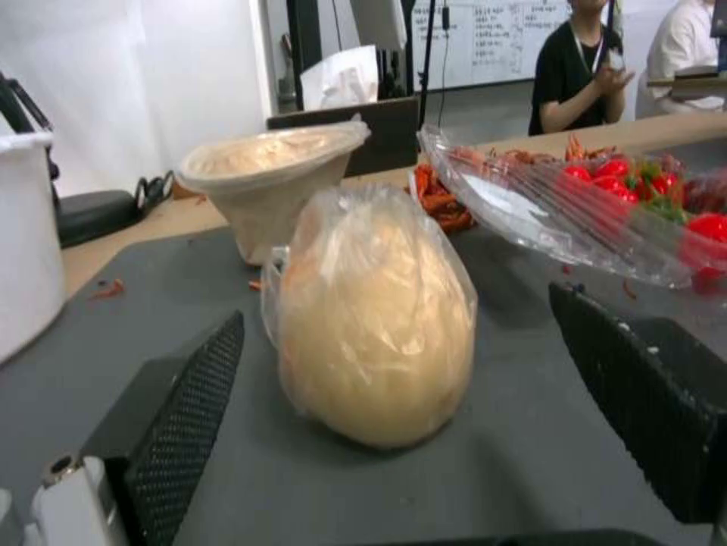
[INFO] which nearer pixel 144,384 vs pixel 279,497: pixel 144,384
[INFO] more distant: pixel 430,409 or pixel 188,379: pixel 430,409
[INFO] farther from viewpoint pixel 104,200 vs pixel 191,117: pixel 191,117
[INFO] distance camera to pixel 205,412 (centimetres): 9.4
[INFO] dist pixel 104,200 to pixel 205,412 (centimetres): 49.2
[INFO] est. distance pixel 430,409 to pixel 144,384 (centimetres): 8.5
